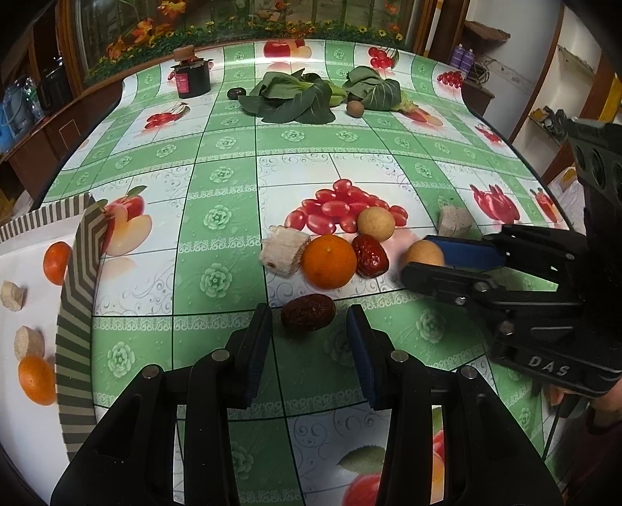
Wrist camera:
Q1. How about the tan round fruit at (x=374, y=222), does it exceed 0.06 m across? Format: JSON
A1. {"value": false}

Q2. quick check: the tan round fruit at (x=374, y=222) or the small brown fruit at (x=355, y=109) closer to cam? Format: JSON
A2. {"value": "tan round fruit"}

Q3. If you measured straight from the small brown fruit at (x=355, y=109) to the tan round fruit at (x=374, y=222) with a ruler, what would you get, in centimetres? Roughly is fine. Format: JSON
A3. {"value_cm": 20}

